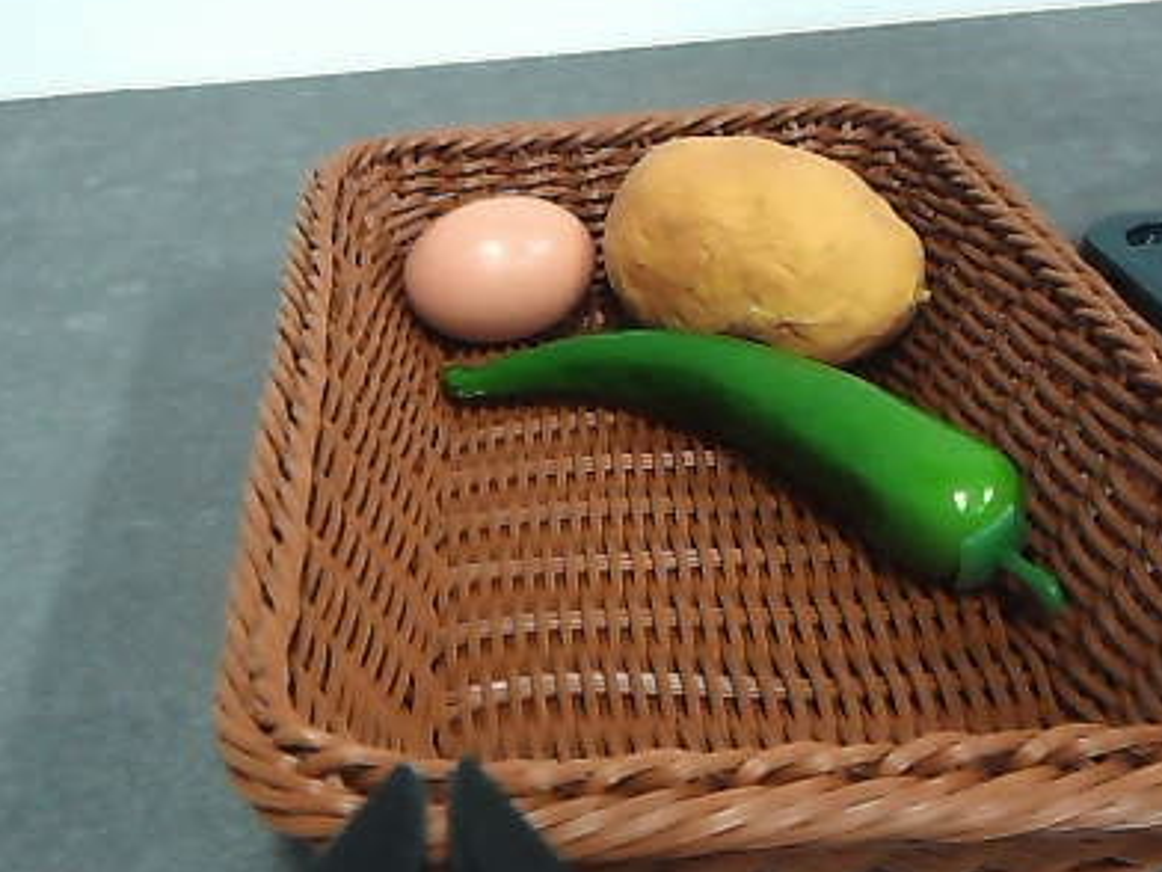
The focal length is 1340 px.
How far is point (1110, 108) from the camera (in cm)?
58.4
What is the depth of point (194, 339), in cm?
45.7
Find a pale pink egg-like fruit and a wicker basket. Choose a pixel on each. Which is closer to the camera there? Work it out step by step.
Pale pink egg-like fruit: pixel (496, 271), depth ~ 39.6 cm
Wicker basket: pixel (742, 716), depth ~ 27.9 cm
Comparison: 27.9 < 39.6
Closer to the camera: wicker basket
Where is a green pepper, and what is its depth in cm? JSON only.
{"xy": [938, 499], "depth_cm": 29.1}
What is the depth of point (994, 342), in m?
0.337
